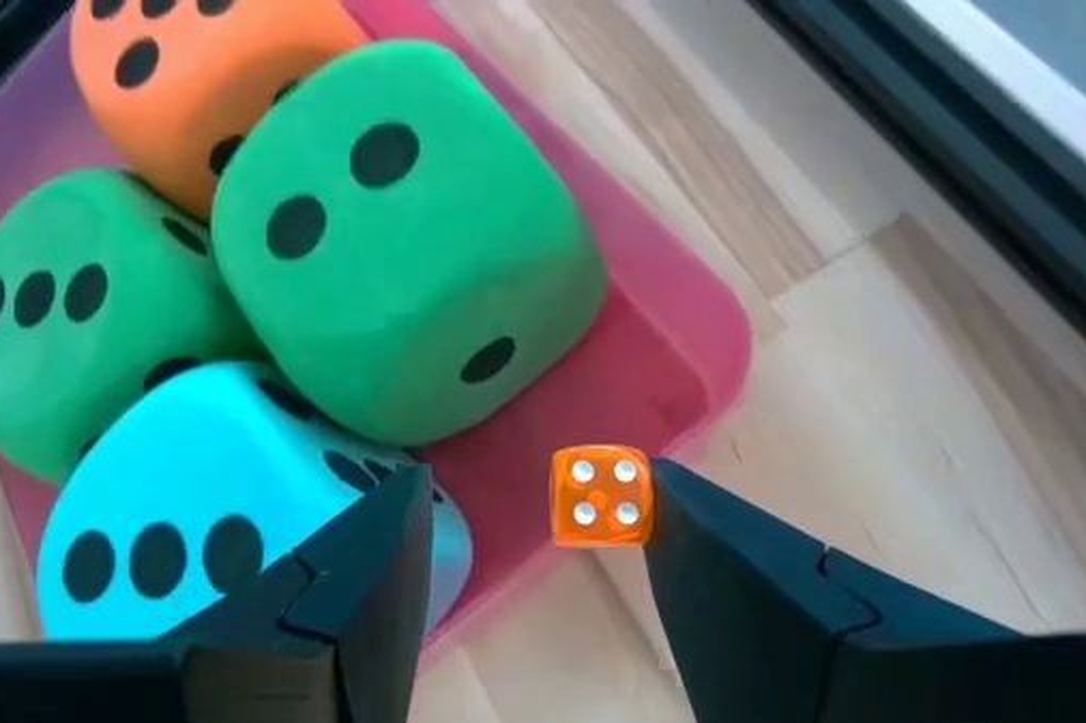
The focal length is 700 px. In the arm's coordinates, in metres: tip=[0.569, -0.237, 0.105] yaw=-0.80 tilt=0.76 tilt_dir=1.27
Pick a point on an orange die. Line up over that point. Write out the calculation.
Orange die: pixel (599, 481)
Where the gripper would land: (549, 500)
Offset right in the picture ≈ 0.009 m
Offset up in the picture ≈ 0.002 m
Picture right, in the arm's axes = (cos(yaw), sin(yaw)) = (cos(-0.80), sin(-0.80)) = (0.697, -0.717)
Picture up, in the arm's axes = (-sin(yaw), cos(yaw)) = (0.717, 0.697)
Move = offset right × picture right + offset up × picture up = 0.009 × (0.697, -0.717) + 0.002 × (0.717, 0.697) = (0.008, -0.005) m
Target = tip + move = (0.569, -0.237) + (0.008, -0.005) = (0.577, -0.242) m
Distance to move = √(0.008² + (-0.005)²) = 0.009 m
Already lined up (within 0.02 m)? 0.009 < 0.02, so yes
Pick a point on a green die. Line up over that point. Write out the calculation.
Green die: pixel (408, 256)
Where the gripper would land: (549, 500)
Offset right in the picture ≈ -0.038 m
Offset up in the picture ≈ 0.057 m
Picture right, in the arm's axes = (cos(yaw), sin(yaw)) = (cos(-0.80), sin(-0.80)) = (0.697, -0.717)
Picture up, in the arm's axes = (-sin(yaw), cos(yaw)) = (0.717, 0.697)
Move = offset right × picture right + offset up × picture up = -0.038 × (0.697, -0.717) + 0.057 × (0.717, 0.697) = (0.014, 0.067) m
Target = tip + move = (0.569, -0.237) + (0.014, 0.067) = (0.583, -0.170) m
Distance to move = √(0.014² + 0.067²) = 0.068 m
Already lined up (within 0.02 m)? 0.068 ≥ 0.02, so no
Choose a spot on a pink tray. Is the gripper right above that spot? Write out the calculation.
Pink tray: pixel (642, 387)
Where the gripper would land: (549, 500)
Offset right in the picture ≈ -0.003 m
Offset up in the picture ≈ 0.045 m
Picture right, in the arm's axes = (cos(yaw), sin(yaw)) = (cos(-0.80), sin(-0.80)) = (0.697, -0.717)
Picture up, in the arm's axes = (-sin(yaw), cos(yaw)) = (0.717, 0.697)
Move = offset right × picture right + offset up × picture up = -0.003 × (0.697, -0.717) + 0.045 × (0.717, 0.697) = (0.030, 0.034) m
Target = tip + move = (0.569, -0.237) + (0.030, 0.034) = (0.599, -0.203) m
Distance to move = √(0.030² + 0.034²) = 0.045 m
Lined up (within 0.02 m)? 0.045 ≥ 0.02, so no
